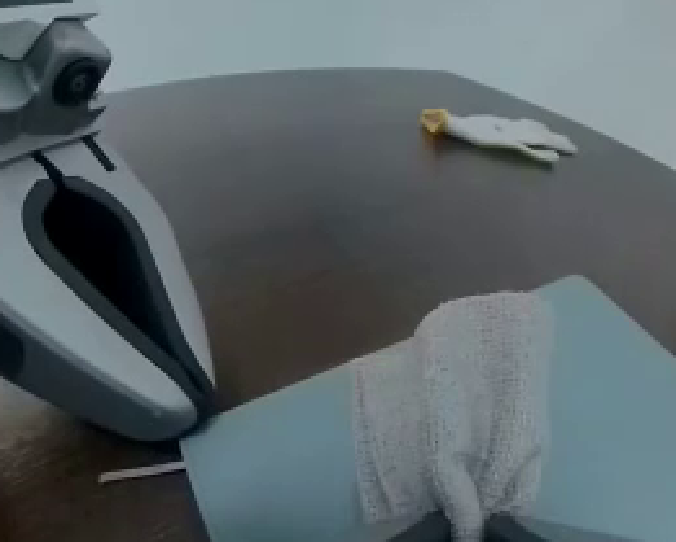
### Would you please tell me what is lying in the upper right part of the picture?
It is a white glove with a yellowish end.

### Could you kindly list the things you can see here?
Robot gripper, camera, white cloth, flat blue item, glove, thin pale strip, dark table

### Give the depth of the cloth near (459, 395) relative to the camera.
11.4 cm

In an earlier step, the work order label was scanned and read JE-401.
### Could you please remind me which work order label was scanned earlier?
JE-401

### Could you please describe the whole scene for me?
A dark tabletop holds a flat light blue item with a white textured cloth on it, and a white glove lies farther back. A grey and black robot gripper with a camera on it comes in from the left. The background behind the table is pale and plain.

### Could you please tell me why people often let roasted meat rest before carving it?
Resting helps the meat keep more of its juices when it is cut.

